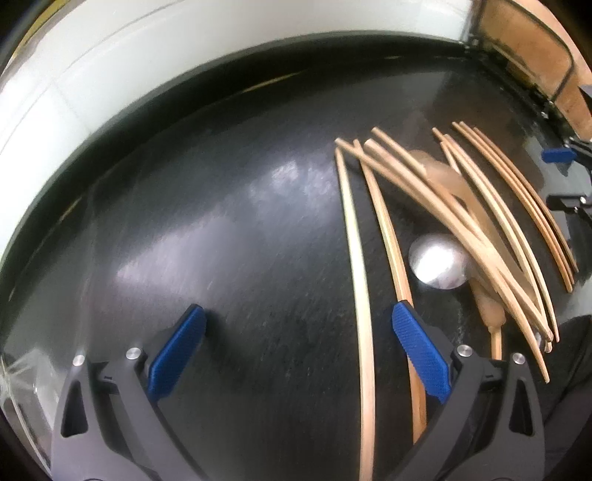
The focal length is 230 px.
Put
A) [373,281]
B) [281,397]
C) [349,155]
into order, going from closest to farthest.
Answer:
[281,397] → [373,281] → [349,155]

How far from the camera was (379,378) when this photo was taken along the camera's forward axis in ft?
0.32

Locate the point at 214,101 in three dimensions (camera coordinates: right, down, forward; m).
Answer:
(-0.076, -0.129, 0.174)

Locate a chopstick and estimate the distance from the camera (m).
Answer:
[357,278], 0.118 m

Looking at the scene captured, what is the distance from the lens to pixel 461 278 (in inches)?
4.33

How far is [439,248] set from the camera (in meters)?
0.12

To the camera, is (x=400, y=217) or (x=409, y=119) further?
(x=409, y=119)

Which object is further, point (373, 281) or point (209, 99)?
point (209, 99)

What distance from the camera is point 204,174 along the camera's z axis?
0.475ft

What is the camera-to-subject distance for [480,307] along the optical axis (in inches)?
4.10

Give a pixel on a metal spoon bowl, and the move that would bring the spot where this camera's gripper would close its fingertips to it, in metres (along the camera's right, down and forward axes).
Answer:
(438, 265), offset (0.083, -0.021, -0.017)

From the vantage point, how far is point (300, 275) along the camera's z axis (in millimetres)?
119

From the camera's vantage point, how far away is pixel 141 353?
0.210ft

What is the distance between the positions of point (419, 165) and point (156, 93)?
21.1 cm

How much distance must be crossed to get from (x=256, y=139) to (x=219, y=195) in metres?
0.05

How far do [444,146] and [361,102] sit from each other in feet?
0.28

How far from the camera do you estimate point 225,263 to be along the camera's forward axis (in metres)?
0.12

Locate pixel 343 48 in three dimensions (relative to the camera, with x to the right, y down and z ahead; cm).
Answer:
(5.4, -21.9, 18.6)

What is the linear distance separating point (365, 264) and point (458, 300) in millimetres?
68
